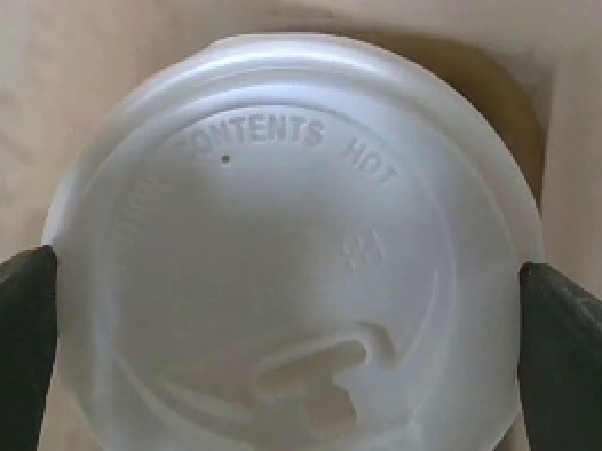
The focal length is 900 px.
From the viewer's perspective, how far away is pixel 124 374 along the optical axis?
0.151 m

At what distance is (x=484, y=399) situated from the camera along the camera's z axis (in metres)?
0.146

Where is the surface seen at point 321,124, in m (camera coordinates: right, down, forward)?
(0.003, -0.015, 0.135)

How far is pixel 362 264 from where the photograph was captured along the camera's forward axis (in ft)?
0.468

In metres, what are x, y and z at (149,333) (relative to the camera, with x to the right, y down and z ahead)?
(-0.025, 0.017, 0.149)

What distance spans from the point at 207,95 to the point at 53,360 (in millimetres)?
50

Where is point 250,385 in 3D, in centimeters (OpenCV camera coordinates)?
(-0.8, 2.6, 15.0)

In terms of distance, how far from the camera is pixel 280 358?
0.148 metres

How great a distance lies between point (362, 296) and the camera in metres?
0.144

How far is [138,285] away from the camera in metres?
0.147

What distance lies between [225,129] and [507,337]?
5.5cm

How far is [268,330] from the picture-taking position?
14.7cm

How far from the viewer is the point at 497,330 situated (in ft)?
0.467

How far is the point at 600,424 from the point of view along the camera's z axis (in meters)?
0.105

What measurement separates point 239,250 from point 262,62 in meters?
0.030

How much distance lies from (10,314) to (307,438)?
2.11 inches
